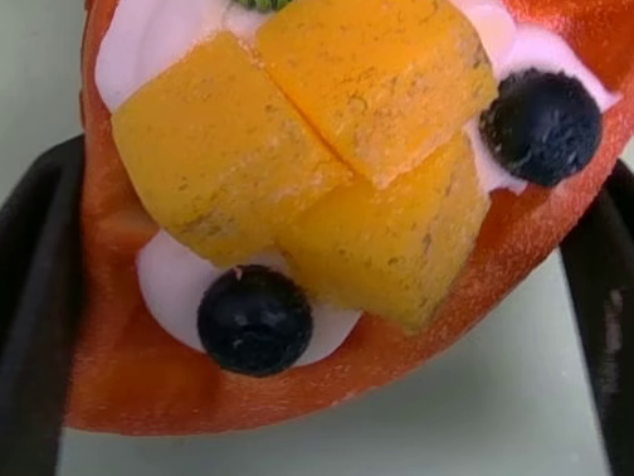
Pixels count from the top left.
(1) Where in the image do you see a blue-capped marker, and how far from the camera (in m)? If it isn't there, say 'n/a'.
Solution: n/a
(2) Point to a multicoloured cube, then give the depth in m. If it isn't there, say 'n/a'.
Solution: n/a
(3) Not the pixel distance, the real one: how far is pixel (443,119) from pixel (72,319), in m? Just the number.
Solution: 0.052
(4) How far away does pixel (326,136) sit from the point where this was shot, in m? Just the number.
Solution: 0.077
